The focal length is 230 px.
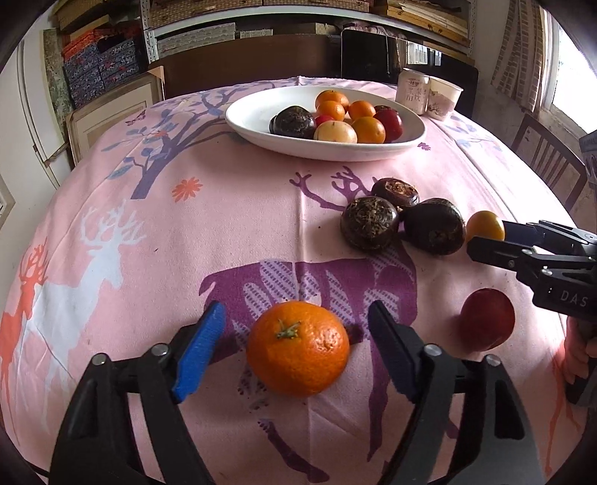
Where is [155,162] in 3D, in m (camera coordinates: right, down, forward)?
(-0.178, -0.101, 0.233)

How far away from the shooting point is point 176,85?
79.5 cm

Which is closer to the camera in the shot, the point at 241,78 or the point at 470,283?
the point at 470,283

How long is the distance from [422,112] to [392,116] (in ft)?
0.72

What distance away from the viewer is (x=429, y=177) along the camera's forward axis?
0.21m

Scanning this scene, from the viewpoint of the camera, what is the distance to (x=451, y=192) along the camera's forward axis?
0.654 feet

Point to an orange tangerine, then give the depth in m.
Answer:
[298, 349], 0.081 m

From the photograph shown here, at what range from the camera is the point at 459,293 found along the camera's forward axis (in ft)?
0.42

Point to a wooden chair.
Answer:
(549, 164)

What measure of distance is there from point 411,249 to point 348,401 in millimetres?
112

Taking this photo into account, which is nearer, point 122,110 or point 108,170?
point 108,170

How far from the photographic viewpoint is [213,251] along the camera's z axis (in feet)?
0.49

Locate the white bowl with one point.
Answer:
[261,123]

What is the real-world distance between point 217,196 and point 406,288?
16.3cm

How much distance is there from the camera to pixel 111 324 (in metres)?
0.11

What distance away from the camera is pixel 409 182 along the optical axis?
0.21 metres

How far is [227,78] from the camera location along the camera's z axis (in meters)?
0.85

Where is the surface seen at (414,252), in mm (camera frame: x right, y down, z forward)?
(85, 7, 153)

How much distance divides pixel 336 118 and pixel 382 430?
290 millimetres

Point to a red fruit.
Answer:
[487, 319]
